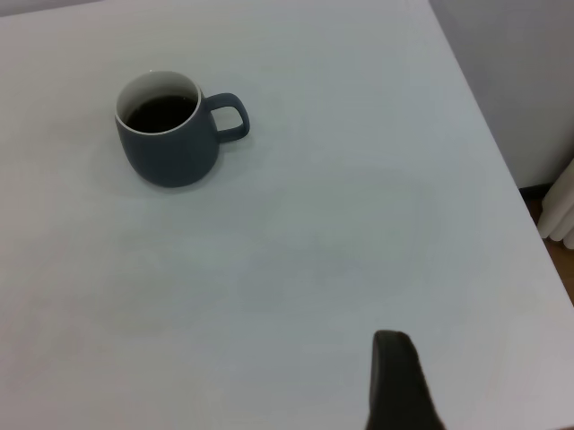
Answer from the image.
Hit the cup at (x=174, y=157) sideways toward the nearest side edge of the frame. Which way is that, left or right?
left
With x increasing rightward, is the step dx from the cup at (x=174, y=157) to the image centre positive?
yes
